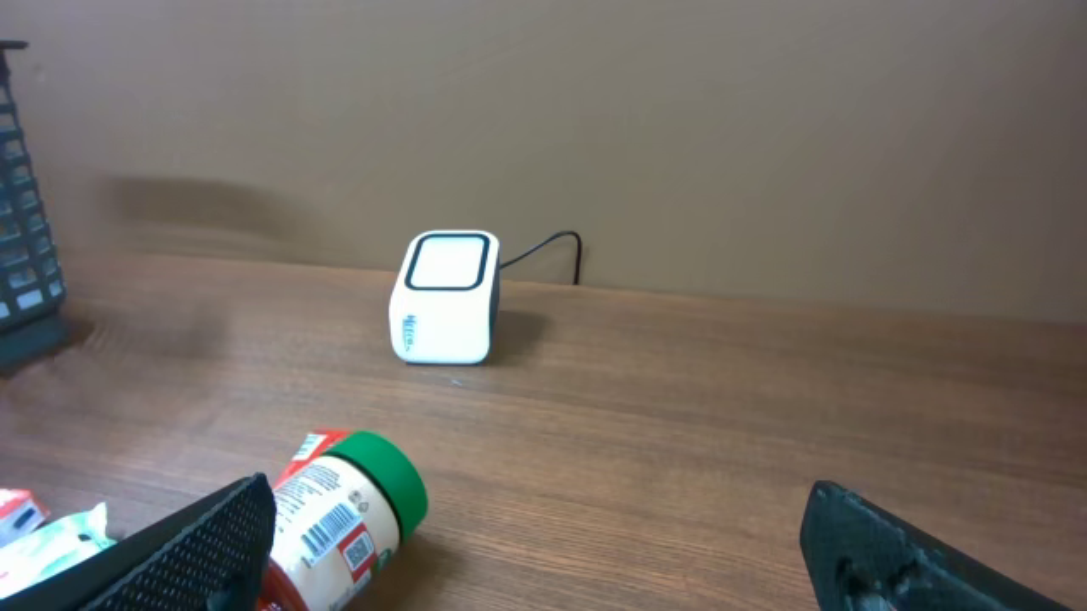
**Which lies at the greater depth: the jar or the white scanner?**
the white scanner

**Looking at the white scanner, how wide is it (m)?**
approximately 0.094 meters

